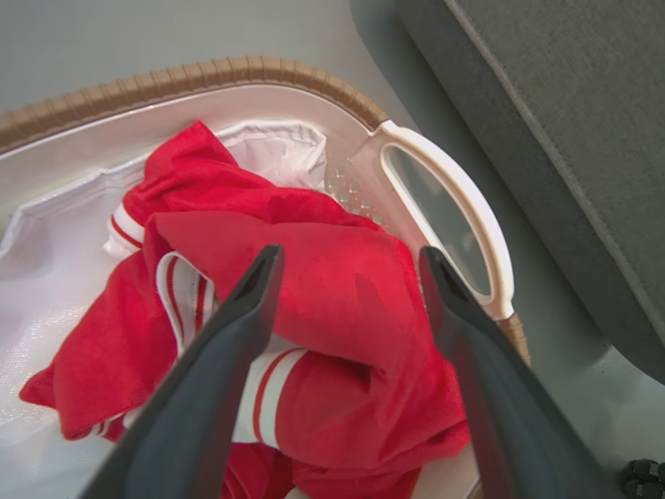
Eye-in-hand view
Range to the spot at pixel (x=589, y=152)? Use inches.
9.1 inches

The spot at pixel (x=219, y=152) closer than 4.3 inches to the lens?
No

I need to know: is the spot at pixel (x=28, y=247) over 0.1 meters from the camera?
Yes

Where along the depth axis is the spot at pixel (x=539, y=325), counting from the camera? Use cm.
38.5 centimeters

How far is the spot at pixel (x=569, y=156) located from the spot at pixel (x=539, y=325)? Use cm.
22.0 centimeters

